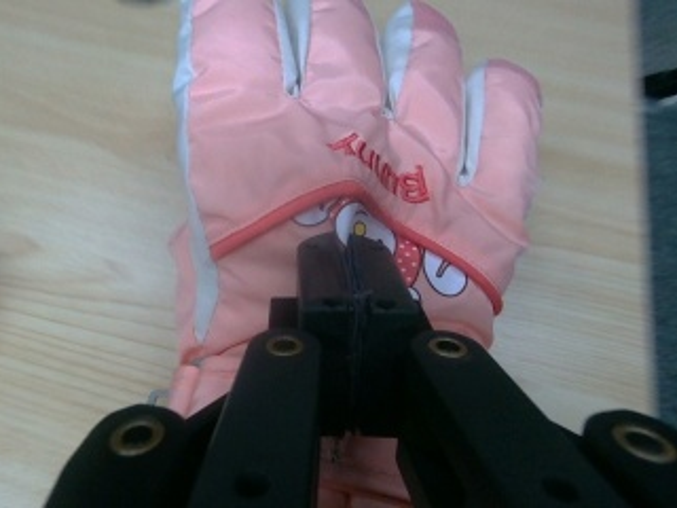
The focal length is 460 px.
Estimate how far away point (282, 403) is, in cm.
6.0
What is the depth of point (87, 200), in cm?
18.4
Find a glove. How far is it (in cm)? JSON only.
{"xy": [345, 138], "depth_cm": 12.2}
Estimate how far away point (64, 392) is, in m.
0.15
